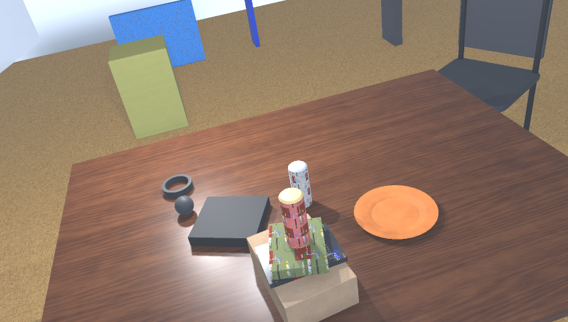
(1) Measure the straight-line distance from the plate seen at (396, 212) to the ball seen at (184, 205).
(A) 1.2 m
(B) 0.6 m
Solution: B
(2) Measure the straight-line distance from the box seen at (229, 221) to the spot at pixel (430, 115).
(A) 0.8 m
(B) 0.5 m
Solution: A
(3) Measure the straight-line distance from the spot at pixel (403, 139) to the spot at pixel (114, 179).
(A) 1.0 m
(B) 1.8 m
(C) 0.5 m
Solution: A
(4) Measure the straight-line distance from the spot at pixel (411, 213) to the spot at pixel (359, 119).
(A) 0.5 m
(B) 0.3 m
(C) 1.1 m
Solution: A
(5) Measure the straight-line distance from the spot at pixel (375, 166) to the spot at pixel (19, 231).
(A) 2.1 m
(B) 1.3 m
Solution: A
